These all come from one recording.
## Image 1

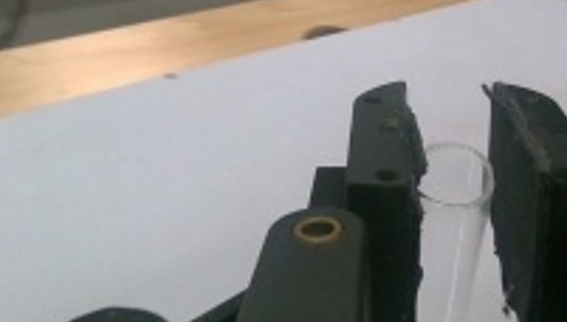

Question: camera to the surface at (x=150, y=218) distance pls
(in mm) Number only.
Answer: 344

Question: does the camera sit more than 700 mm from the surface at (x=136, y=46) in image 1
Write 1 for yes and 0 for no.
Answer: 0

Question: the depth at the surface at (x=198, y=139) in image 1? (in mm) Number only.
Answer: 392

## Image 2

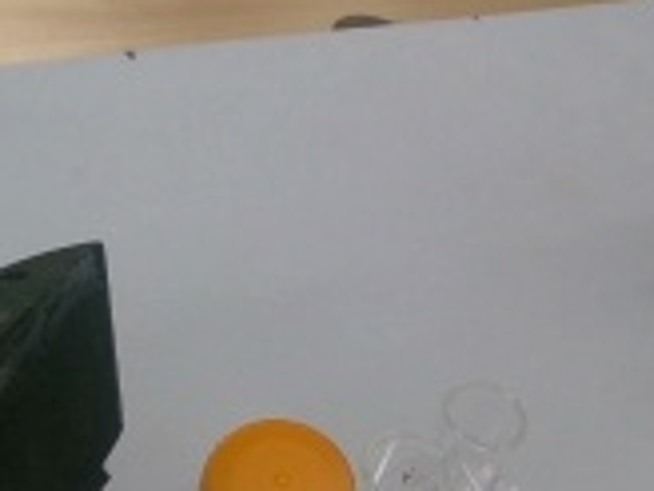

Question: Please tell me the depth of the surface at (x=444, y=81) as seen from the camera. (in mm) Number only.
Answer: 432

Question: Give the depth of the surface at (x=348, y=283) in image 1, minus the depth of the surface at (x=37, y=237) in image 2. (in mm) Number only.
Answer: -241

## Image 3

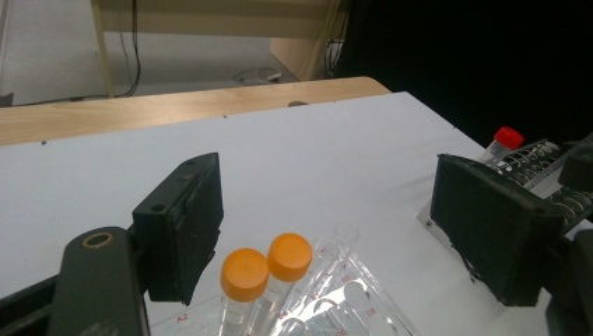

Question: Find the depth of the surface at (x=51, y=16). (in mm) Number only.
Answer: 2027

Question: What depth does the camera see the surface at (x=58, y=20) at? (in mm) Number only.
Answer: 2014

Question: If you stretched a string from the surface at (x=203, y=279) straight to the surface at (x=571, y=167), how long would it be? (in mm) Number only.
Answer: 281

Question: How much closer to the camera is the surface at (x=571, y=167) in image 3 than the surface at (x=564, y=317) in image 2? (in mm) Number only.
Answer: 122

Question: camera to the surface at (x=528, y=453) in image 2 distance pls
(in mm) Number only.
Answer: 277

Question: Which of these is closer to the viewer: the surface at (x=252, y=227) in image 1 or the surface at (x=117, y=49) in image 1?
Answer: surface at (x=252, y=227) in image 1

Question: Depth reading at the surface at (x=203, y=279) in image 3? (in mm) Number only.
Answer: 247

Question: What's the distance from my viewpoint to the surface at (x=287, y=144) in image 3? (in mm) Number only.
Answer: 404

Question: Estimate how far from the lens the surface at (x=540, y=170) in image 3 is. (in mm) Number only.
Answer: 357

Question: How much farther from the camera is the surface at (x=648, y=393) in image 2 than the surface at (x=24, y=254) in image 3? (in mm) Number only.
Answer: 77

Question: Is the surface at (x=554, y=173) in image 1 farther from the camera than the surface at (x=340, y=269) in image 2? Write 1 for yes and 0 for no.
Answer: 0

